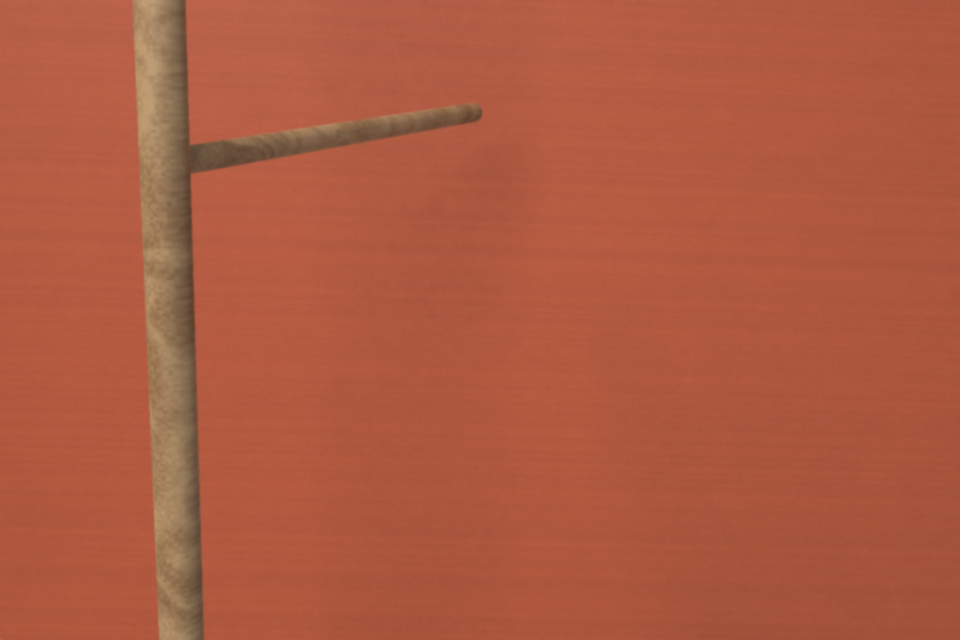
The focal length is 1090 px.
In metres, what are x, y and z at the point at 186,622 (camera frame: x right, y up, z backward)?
(-0.076, -0.079, -0.284)

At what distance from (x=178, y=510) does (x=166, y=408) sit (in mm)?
27

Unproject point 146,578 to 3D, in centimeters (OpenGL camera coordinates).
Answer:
(-15.8, -12.2, -51.7)

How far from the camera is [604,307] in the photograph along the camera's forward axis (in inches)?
19.19

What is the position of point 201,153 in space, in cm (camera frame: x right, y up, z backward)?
(-6.7, 4.0, -26.3)

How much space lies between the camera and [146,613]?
52.3 centimetres

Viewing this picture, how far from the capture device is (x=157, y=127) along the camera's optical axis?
249 millimetres

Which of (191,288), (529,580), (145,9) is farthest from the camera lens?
(529,580)

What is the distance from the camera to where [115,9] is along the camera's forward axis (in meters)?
0.447

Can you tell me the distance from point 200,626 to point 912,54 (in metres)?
0.364

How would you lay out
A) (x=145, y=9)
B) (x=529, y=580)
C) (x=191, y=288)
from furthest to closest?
(x=529, y=580)
(x=191, y=288)
(x=145, y=9)

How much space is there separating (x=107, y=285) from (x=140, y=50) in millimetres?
253

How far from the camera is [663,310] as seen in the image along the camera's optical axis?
489 mm

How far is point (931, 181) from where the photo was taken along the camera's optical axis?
1.562ft

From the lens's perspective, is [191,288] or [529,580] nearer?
[191,288]

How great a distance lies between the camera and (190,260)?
0.262m

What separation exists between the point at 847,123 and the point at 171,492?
330 mm

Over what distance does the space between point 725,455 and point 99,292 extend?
29.2 cm

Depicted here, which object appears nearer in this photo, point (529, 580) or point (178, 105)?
point (178, 105)

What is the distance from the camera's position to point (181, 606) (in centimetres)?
28.2

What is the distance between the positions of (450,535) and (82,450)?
17.3 centimetres

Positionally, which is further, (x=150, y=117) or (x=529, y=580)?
(x=529, y=580)

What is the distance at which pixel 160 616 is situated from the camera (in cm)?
28.5
